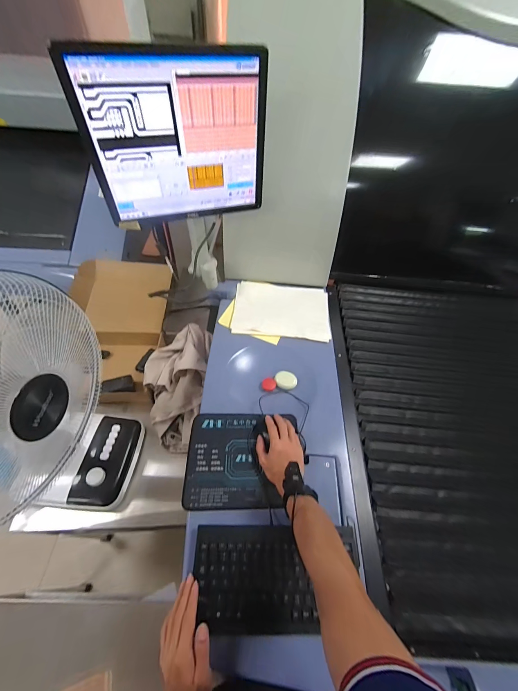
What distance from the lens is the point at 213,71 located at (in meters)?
0.523

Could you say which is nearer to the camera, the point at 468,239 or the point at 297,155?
the point at 297,155

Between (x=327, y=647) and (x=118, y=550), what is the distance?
52.00 inches

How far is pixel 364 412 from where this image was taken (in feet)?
2.360

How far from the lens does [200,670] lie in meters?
0.402

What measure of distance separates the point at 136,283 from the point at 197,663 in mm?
1211

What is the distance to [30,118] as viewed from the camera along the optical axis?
1523 mm

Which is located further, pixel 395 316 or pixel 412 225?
pixel 412 225

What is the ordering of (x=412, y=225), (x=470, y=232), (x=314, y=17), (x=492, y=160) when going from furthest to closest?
(x=412, y=225), (x=470, y=232), (x=492, y=160), (x=314, y=17)

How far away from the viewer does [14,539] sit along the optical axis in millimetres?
1219

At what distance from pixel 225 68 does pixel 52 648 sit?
1.327 m

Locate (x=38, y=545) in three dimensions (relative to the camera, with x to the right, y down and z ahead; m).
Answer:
(-0.952, 0.862, 1.197)

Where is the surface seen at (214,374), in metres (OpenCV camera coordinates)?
(-0.120, 0.078, 0.750)

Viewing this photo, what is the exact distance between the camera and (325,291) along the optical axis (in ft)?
3.242

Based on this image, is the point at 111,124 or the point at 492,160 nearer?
the point at 111,124

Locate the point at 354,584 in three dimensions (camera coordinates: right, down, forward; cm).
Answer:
(10.8, 27.1, 31.5)

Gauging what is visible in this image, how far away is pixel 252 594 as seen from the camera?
0.476m

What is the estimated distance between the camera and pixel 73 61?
17.92 inches

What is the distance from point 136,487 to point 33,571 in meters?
0.829

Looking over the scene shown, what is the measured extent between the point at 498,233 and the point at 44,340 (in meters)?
1.583

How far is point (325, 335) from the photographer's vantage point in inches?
33.68

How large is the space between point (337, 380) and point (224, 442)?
0.345 m

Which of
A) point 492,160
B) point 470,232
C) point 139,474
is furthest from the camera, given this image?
point 470,232
